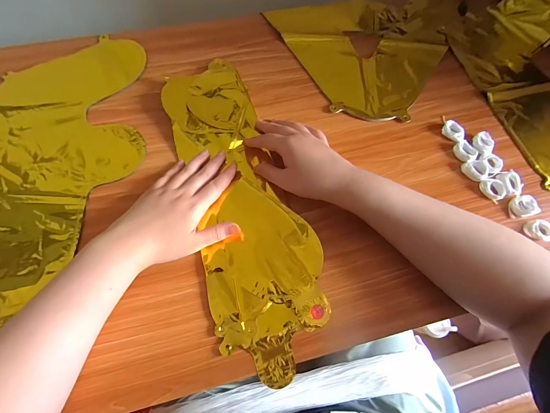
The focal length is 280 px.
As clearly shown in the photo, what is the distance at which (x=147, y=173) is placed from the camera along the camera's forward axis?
379 millimetres

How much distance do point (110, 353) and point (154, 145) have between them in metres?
0.259

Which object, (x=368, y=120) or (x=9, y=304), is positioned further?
(x=368, y=120)

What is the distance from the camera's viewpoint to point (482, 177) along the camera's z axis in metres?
0.378

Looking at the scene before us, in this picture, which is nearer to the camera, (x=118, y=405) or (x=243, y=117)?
(x=118, y=405)

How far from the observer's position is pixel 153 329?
0.302 metres

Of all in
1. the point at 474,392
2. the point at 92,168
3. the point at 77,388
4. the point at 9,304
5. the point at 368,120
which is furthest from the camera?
the point at 474,392

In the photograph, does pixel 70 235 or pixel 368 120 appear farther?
pixel 368 120

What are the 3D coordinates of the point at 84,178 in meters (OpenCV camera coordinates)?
(-0.249, -0.036, 0.365)

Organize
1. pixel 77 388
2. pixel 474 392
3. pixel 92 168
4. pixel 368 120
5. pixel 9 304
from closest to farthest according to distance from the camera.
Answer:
1. pixel 77 388
2. pixel 9 304
3. pixel 92 168
4. pixel 368 120
5. pixel 474 392

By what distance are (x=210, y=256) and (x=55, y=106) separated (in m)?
0.331

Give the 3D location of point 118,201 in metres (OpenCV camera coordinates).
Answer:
(-0.204, -0.006, 0.364)

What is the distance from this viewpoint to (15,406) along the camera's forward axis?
0.226m

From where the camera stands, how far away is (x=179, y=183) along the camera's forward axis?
1.136ft

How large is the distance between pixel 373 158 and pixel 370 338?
0.238m

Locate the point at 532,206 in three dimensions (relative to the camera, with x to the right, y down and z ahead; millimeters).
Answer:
(332, 0, 361)

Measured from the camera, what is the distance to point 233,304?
31.2cm

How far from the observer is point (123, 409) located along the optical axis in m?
0.276

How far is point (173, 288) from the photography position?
0.321 m

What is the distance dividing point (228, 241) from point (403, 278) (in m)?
0.212

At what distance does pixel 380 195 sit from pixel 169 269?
0.254 metres

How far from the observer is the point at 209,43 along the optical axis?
46.6 centimetres

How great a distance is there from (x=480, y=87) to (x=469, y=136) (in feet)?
0.352
